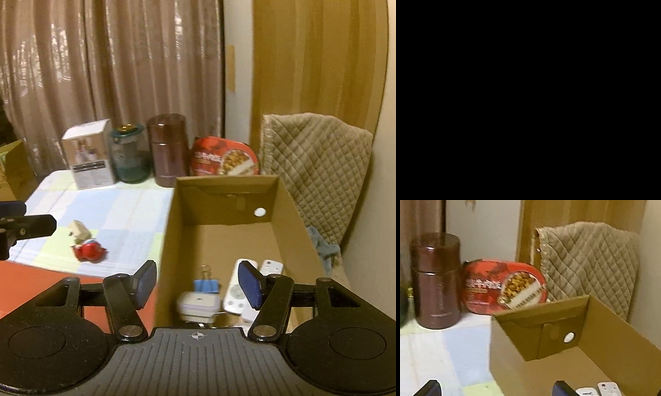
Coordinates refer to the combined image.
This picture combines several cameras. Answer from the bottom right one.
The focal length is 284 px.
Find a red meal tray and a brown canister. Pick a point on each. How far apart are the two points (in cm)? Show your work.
Red meal tray: pixel (505, 286), depth ≈ 65.9 cm
Brown canister: pixel (437, 283), depth ≈ 57.3 cm
Offset across the image ≈ 14.3 cm
Depth offset = 65.9 − 57.3 = 8.6 cm
Total distance = √(offset across the image² + depth offset²) = √(14.3² + 8.6²) = 16.7 cm
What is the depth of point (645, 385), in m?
0.431
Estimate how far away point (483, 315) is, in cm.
68.6
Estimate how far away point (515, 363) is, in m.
0.397
